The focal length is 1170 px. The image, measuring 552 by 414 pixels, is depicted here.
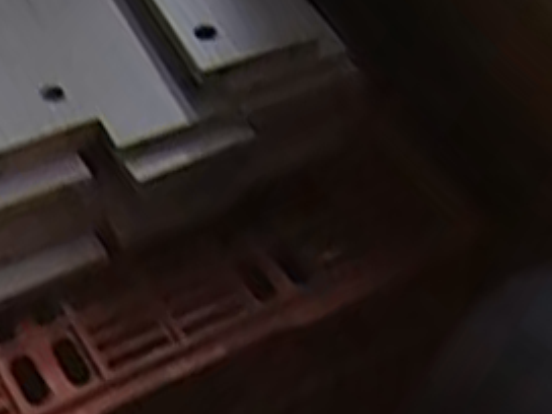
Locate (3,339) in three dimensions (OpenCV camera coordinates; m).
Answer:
(-0.162, 0.079, 0.690)

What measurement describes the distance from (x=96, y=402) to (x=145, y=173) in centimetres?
13.5

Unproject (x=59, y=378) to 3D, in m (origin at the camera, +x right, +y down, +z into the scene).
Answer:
(-0.125, 0.099, 0.676)

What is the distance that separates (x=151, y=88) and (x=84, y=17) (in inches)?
2.59

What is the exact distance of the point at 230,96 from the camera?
0.697 meters

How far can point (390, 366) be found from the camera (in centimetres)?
72.5

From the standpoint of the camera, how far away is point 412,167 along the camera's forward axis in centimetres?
78.3

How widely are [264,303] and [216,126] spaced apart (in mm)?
119

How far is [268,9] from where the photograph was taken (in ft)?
2.288

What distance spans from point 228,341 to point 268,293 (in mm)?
41

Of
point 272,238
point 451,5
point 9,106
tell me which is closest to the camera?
point 9,106

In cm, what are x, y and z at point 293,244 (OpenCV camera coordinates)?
(1.1, 2.4, 74.4)

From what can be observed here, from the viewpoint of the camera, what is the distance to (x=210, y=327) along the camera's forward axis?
0.719 metres

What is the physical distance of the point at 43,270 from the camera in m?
0.694

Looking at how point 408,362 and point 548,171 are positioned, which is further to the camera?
point 548,171

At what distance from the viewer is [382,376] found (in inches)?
28.80

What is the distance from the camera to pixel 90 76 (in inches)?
26.72

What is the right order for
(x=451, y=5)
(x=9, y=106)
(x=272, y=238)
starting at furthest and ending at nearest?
(x=451, y=5) → (x=272, y=238) → (x=9, y=106)

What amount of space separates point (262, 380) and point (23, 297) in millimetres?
160

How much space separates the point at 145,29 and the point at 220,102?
0.063 m

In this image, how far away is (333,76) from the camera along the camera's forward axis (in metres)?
0.706

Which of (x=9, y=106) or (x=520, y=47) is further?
(x=520, y=47)
